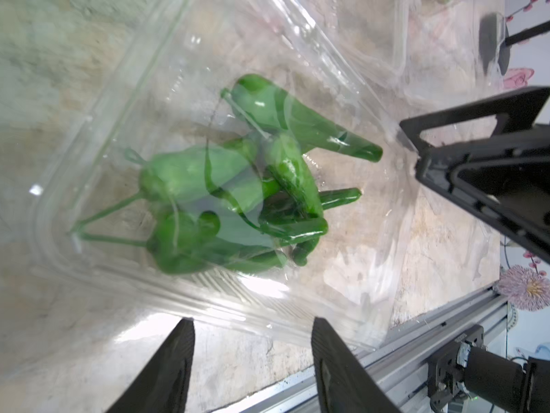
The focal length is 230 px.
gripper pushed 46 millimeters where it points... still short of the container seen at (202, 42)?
yes

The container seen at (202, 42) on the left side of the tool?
yes

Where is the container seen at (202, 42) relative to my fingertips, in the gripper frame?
left 32 millimeters, up 106 millimeters, forward 111 millimeters

